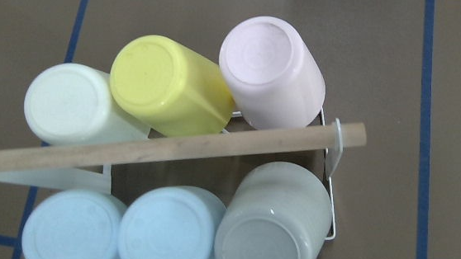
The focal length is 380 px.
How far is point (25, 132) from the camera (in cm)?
42.8
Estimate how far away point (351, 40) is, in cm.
41.1
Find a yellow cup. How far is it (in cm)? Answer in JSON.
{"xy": [163, 82], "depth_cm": 24.9}
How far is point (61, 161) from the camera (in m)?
0.23
